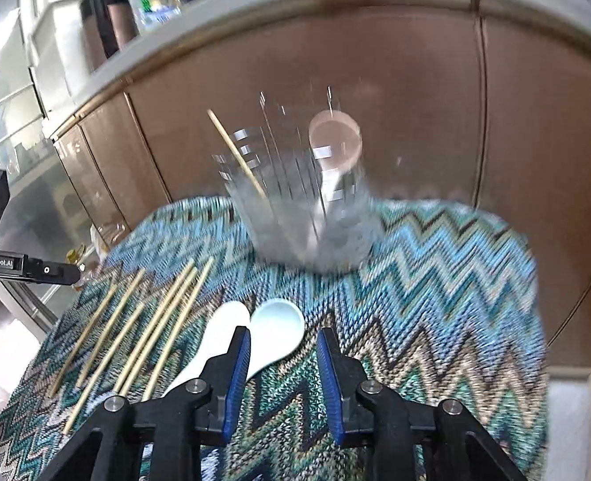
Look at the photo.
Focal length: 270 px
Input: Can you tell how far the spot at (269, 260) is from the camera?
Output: About 31.3 cm.
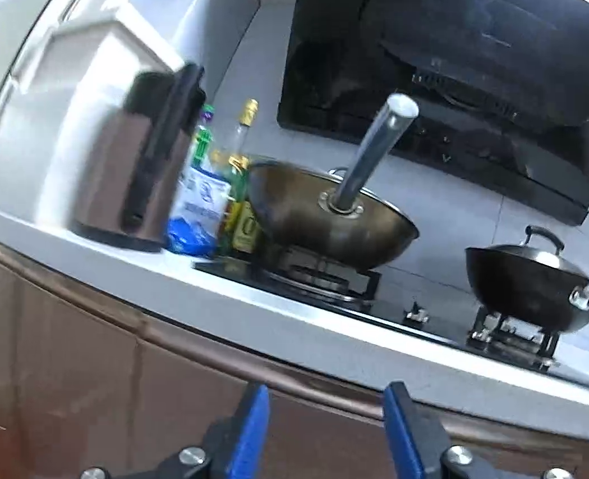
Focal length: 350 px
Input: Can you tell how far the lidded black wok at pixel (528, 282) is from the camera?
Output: About 47.8 cm.
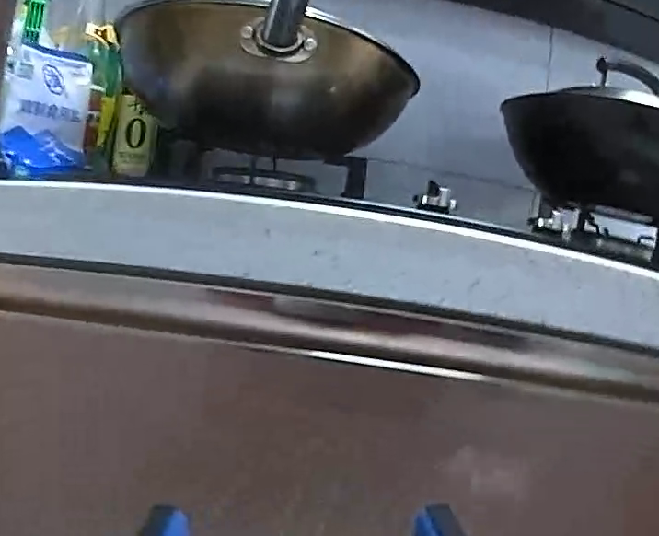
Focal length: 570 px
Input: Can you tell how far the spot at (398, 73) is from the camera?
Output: About 53.3 cm.
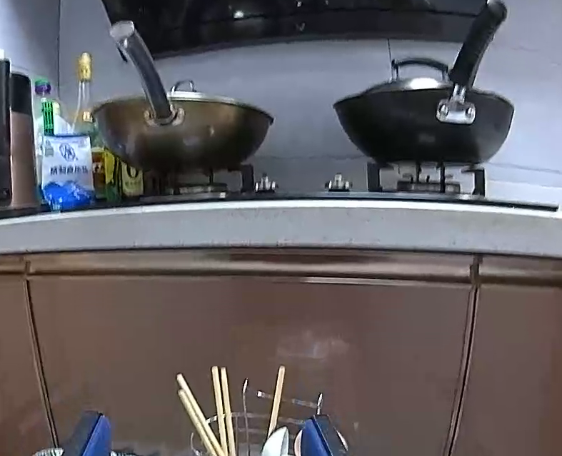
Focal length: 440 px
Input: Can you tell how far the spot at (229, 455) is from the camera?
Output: About 38.4 cm.
